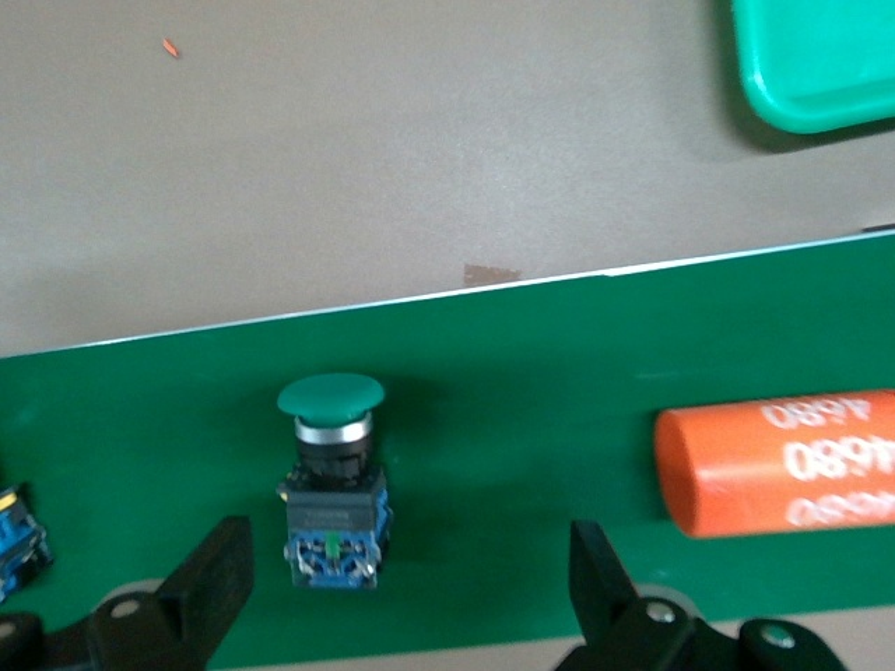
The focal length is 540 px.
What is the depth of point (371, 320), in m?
0.213
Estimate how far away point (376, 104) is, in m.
0.276
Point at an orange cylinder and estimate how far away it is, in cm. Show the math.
Pixel: (806, 462)
Endpoints: (772, 400), (783, 530)
Span in the image = sqrt((783 - 772)^2 + (530 - 400)^2) = 130 px
Actual span ≈ 4.6 cm
Depth = focal length * actual span / span in the image = 540 * 4.6 / 130 = 19.1 cm
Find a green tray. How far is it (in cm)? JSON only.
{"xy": [815, 56], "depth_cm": 25.9}
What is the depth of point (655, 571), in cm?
21.9
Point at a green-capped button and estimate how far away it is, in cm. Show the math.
Pixel: (333, 399)
Endpoints: (277, 400), (382, 400)
Span in the image = 382 - 277 = 105 px
Actual span ≈ 4.0 cm
Depth = focal length * actual span / span in the image = 540 * 4.0 / 105 = 20.6 cm
